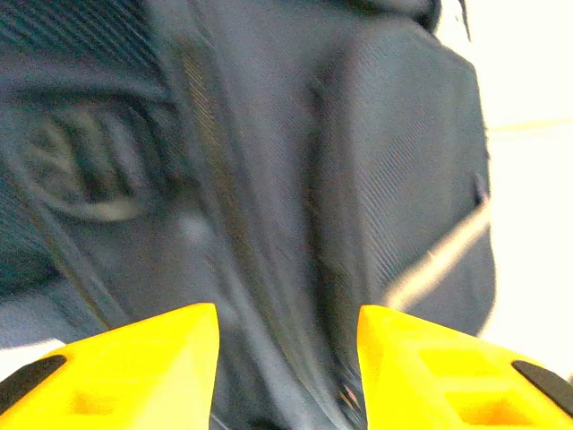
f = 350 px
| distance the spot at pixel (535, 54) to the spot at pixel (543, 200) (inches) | 10.5 |
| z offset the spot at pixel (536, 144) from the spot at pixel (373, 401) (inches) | 23.4 |
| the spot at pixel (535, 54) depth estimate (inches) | 20.3 |
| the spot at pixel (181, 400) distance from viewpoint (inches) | 2.6 |
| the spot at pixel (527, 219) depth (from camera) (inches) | 25.5 |
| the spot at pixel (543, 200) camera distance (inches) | 25.2 |
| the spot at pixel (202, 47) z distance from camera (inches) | 4.3 |
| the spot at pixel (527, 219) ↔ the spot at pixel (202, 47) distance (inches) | 28.4 |
